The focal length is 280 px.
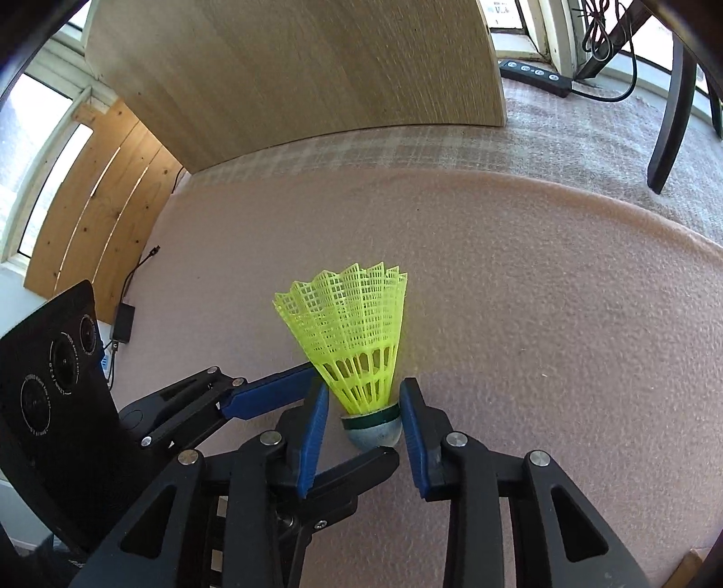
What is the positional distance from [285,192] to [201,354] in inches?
6.51

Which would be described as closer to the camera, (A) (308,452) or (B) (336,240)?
(A) (308,452)

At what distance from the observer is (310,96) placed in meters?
0.189

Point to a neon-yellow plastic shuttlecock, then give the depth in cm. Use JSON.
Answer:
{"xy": [352, 334], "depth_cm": 10.6}

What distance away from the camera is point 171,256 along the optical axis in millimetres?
338

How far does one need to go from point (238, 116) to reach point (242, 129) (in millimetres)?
23

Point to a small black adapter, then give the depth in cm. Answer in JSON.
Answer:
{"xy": [123, 323], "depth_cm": 35.5}

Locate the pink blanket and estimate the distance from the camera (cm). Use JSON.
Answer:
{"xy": [519, 317], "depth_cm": 11.4}

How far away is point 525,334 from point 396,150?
6.12 inches

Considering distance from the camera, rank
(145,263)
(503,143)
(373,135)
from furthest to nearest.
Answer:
1. (145,263)
2. (373,135)
3. (503,143)

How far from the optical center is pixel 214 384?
134 mm

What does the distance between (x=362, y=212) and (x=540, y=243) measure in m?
0.112

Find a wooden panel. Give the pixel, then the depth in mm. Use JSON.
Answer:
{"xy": [293, 82], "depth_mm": 176}

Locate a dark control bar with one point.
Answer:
(533, 77)

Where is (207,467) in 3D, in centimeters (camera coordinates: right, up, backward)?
(-4.5, -4.4, -6.3)

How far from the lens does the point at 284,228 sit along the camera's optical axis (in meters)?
0.211

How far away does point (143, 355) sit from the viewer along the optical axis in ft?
1.016

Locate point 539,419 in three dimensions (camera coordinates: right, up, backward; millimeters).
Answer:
(76, -45, -97)

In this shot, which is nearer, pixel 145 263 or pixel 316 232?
pixel 316 232

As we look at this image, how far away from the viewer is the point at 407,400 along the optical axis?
99 millimetres

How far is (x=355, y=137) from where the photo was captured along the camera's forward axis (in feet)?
0.683

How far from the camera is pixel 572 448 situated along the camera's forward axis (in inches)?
3.34
